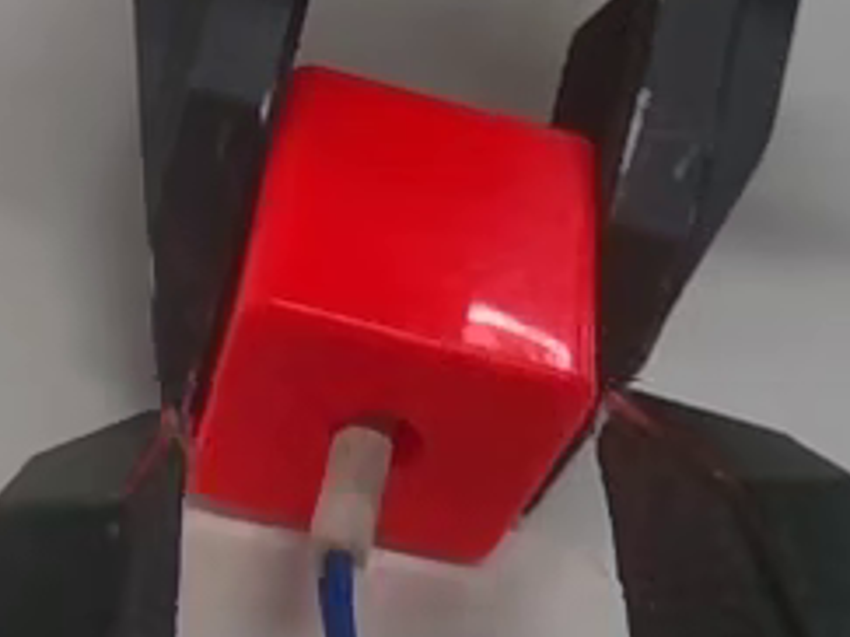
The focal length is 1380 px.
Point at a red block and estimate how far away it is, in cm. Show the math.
Position in the image: (404, 309)
Edge pixels: (239, 283), (595, 372)
Span in the image = sqrt((595 - 239)^2 + (372 - 283)^2) = 367 px
True span: about 2.8 cm
Distance from the camera = focal length * true span / span in the image = 1380 * 2.8 / 367 = 10.5 cm
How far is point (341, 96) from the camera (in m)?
0.118
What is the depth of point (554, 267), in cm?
11.1
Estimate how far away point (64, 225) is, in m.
0.141
